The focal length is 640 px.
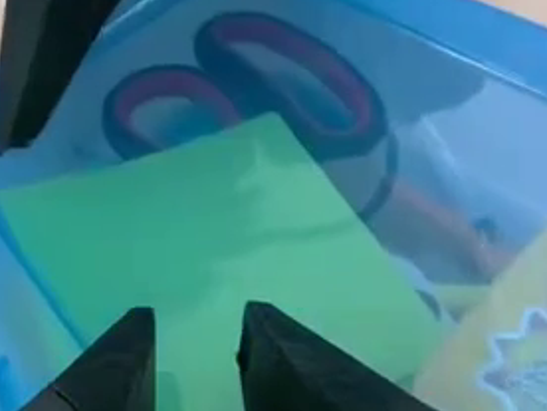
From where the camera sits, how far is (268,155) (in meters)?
0.171

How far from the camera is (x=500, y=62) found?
0.188m

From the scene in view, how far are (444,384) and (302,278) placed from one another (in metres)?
0.036

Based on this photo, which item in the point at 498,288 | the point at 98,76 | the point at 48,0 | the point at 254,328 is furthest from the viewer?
the point at 98,76

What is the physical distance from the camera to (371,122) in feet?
0.588

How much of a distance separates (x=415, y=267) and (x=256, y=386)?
0.069m

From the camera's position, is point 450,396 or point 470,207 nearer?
point 450,396

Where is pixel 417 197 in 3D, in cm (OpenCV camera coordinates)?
(3.4, -0.2, 16.8)

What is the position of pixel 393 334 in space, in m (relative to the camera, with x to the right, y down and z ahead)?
(0.025, 0.028, 0.146)

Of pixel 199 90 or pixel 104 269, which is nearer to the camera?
pixel 104 269

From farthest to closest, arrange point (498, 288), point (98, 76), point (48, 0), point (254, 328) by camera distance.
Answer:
point (98, 76) > point (498, 288) > point (48, 0) > point (254, 328)

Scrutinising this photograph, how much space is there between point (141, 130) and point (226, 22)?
46 mm

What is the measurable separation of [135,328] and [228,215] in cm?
6.8

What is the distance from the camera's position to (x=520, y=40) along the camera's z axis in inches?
7.27

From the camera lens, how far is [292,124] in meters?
0.177

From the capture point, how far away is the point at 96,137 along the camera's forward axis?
0.165 m

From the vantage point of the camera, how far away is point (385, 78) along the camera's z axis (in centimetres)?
18.7

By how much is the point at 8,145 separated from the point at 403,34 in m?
0.115

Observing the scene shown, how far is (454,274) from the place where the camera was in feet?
0.515

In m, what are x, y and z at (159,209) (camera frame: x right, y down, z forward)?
(-0.028, 0.001, 0.155)

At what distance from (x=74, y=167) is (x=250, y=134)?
47 millimetres

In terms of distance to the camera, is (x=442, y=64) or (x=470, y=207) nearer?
(x=470, y=207)

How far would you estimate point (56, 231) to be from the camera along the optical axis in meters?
0.145
